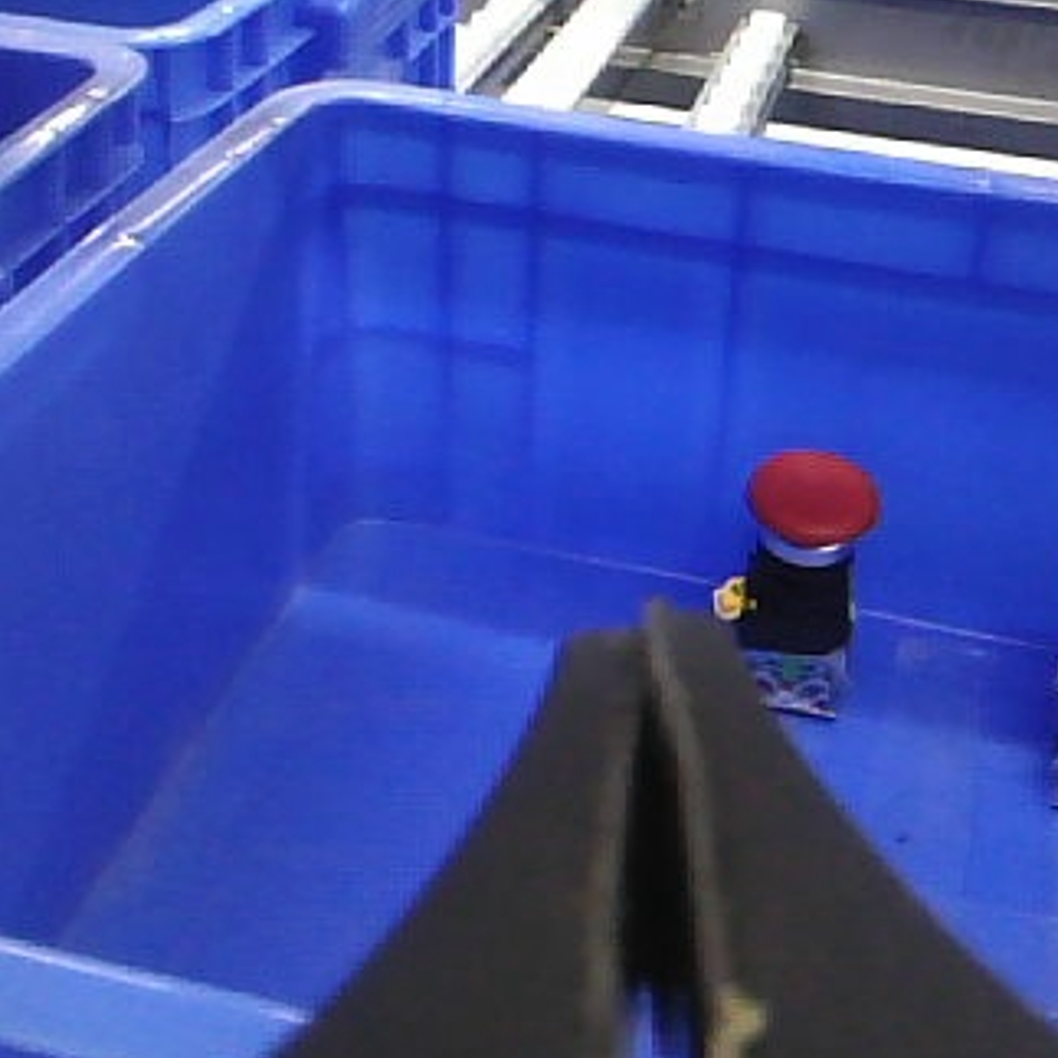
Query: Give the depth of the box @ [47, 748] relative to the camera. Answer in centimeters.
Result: 37.8 centimeters
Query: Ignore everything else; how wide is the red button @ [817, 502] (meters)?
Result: 0.037 meters
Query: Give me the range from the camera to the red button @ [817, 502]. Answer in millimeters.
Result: 446 millimeters
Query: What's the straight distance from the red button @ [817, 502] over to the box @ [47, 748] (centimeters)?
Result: 20.6 centimeters
